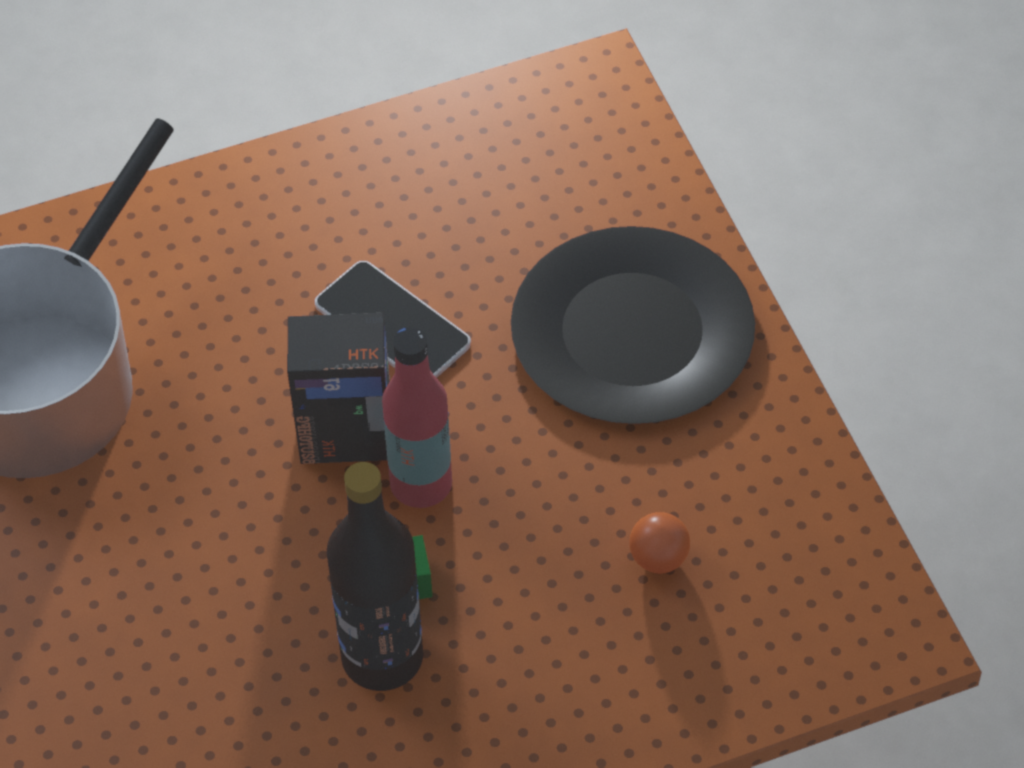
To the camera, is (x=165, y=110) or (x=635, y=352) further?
(x=165, y=110)

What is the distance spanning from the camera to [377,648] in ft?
7.75

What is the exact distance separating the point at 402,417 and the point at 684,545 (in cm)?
28.8

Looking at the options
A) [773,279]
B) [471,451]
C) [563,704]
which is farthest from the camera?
[773,279]

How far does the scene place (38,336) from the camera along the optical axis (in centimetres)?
265.6

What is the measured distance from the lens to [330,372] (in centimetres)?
244.5

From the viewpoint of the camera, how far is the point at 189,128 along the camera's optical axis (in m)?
3.65

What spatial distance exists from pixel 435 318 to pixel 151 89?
46.18 inches

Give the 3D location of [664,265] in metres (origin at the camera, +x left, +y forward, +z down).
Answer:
(-0.154, 2.690, -0.120)

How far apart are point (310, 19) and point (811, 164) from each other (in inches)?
29.26

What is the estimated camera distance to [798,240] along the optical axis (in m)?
3.53

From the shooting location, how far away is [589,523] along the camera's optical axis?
2.53 m

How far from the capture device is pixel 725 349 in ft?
8.61

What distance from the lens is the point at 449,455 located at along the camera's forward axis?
2.51 m

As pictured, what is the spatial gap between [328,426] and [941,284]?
1225 millimetres

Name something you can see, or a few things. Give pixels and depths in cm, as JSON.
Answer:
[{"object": "bottle", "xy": [416, 425], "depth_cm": 242.4}, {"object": "phone", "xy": [399, 313], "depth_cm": 266.0}]

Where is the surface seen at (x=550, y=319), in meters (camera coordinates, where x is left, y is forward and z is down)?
(-0.038, 2.654, -0.064)

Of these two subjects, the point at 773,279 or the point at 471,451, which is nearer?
the point at 471,451
